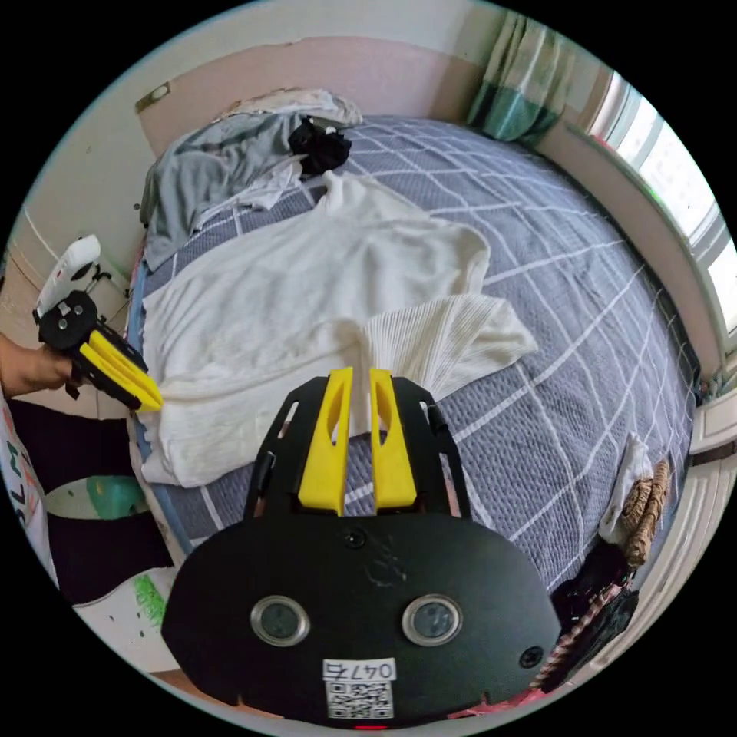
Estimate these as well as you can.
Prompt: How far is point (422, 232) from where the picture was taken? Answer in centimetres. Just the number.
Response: 29.8

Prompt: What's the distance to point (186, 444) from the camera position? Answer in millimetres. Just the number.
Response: 190

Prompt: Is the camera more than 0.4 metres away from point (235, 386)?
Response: No

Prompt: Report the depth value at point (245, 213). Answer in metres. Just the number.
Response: 0.317

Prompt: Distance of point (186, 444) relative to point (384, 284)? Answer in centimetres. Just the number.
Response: 33.3

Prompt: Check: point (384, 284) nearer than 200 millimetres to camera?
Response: No

